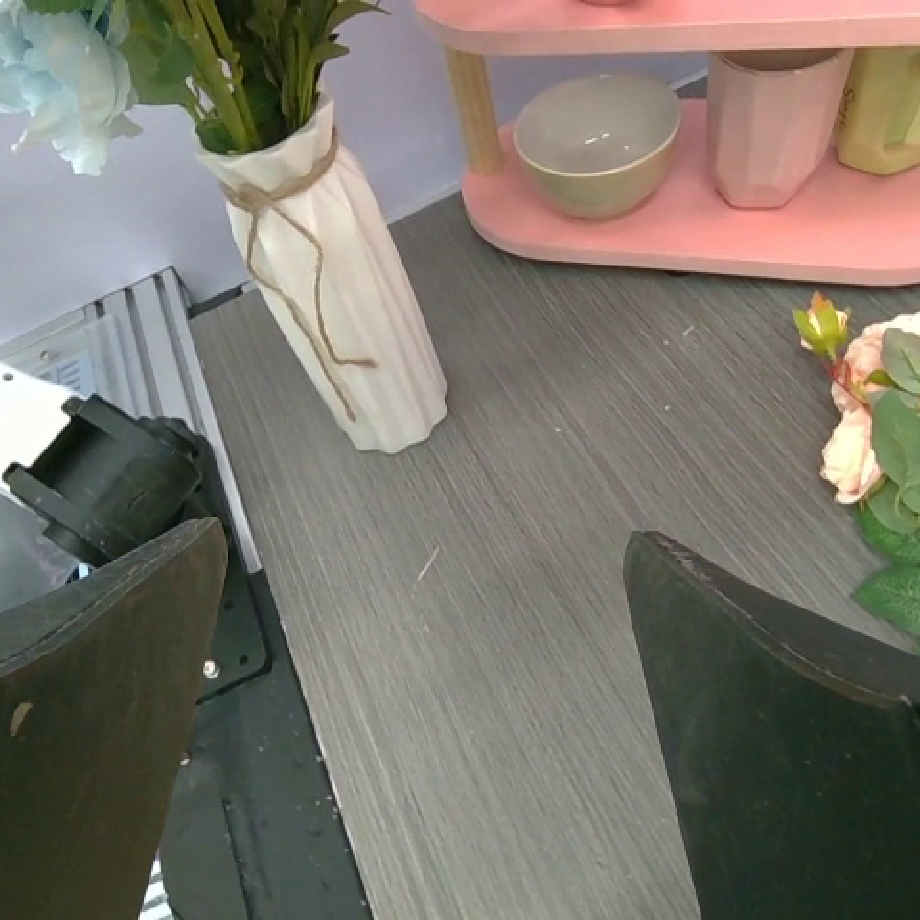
Taking the pale-blue bloom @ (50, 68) as zero, is the gripper's sideways error toward the camera's left or right?
right

Which side edge of the image, right or left, would the vase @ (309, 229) reach if pushed sideways along the longest route out?
right

If the pale-blue bloom were moved to exactly where the vase is, would it look smaller in the photo?
yes

If the camera had to dodge the pale-blue bloom, which way should it dodge, right or left?
right

To drag a selection box from the center of the vase to the center of the pale-blue bloom in top-origin pixel coordinates, would the y displacement be negative or positive?
negative

Which statement about distance from the camera is false: the vase is nearer or the pale-blue bloom is nearer?
the vase is nearer

